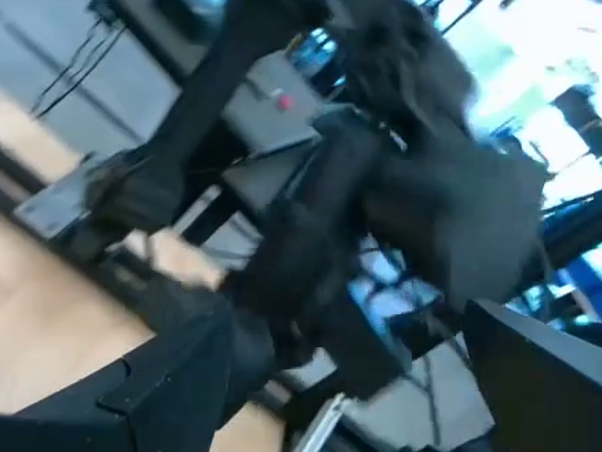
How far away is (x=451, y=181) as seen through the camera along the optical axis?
188 mm

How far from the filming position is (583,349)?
0.245 feet

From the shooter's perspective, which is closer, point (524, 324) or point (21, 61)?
point (524, 324)

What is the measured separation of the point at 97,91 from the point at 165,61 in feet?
5.841

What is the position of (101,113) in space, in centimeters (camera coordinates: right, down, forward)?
(-100.2, -56.2, 225.4)

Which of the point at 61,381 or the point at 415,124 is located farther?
the point at 61,381

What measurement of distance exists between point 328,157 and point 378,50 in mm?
61

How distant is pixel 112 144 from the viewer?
2179 millimetres

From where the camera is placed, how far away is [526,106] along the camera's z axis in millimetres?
4336

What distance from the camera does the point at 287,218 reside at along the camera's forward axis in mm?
242

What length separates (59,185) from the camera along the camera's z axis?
0.575 m

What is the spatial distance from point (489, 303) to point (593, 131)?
16.223 ft

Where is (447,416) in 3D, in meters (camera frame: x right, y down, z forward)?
(0.926, 1.210, 2.778)

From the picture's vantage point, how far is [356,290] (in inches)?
9.57

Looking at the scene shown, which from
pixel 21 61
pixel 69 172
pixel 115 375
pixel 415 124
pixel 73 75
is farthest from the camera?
pixel 73 75

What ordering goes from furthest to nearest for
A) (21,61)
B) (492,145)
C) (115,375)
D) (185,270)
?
(21,61), (185,270), (492,145), (115,375)

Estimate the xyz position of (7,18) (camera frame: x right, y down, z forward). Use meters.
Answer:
(-1.443, -1.019, 2.211)

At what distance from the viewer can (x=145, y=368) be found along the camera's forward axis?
7.0 cm

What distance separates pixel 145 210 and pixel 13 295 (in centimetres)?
16.1

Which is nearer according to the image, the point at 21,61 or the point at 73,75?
the point at 21,61

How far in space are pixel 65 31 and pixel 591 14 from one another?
3960 mm

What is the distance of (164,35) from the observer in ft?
2.742

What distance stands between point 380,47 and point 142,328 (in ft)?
1.513
